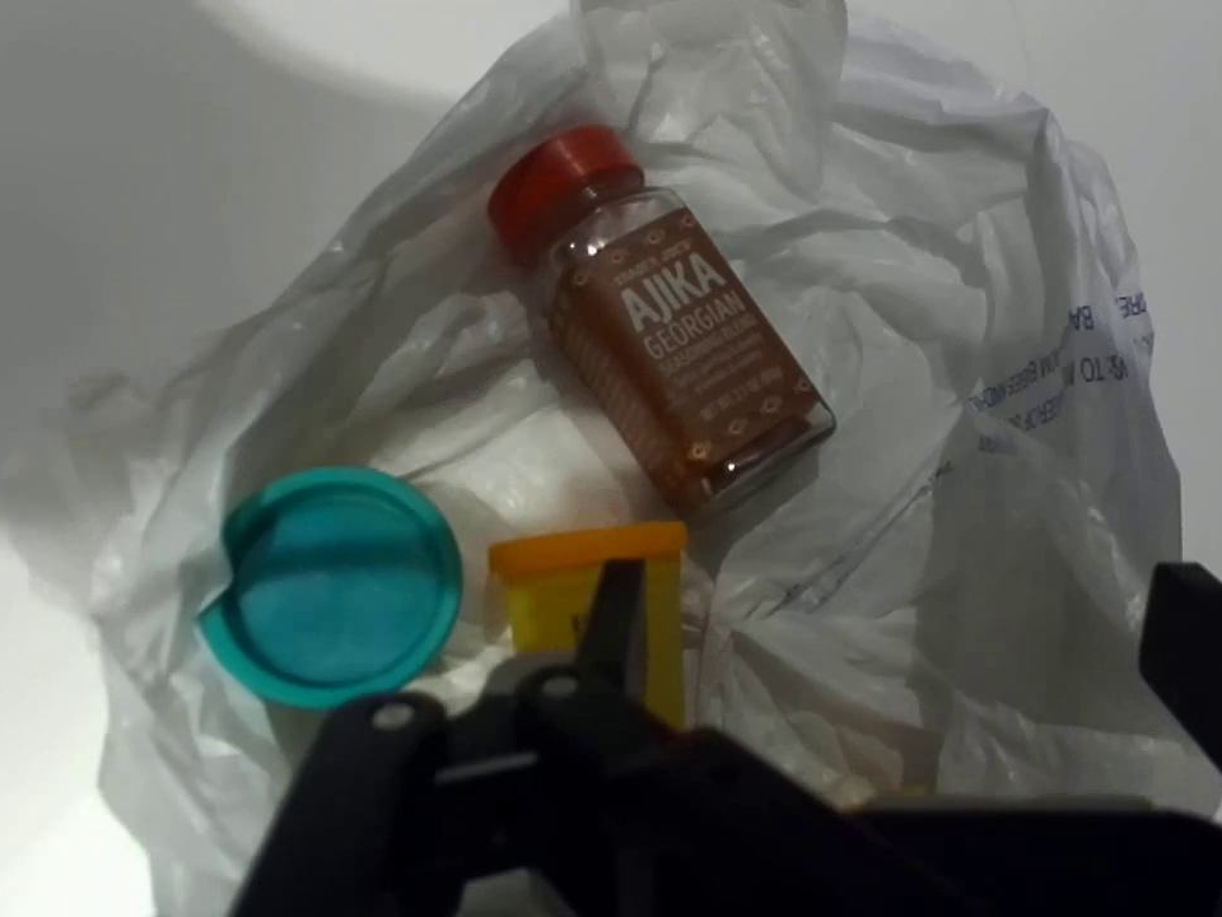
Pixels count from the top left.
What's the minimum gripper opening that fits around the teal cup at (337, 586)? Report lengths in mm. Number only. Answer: 46
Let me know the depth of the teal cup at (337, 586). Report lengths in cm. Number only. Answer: 19.2
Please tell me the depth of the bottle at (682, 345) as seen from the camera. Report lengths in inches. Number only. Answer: 9.2
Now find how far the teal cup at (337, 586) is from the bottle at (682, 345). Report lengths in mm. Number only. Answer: 97
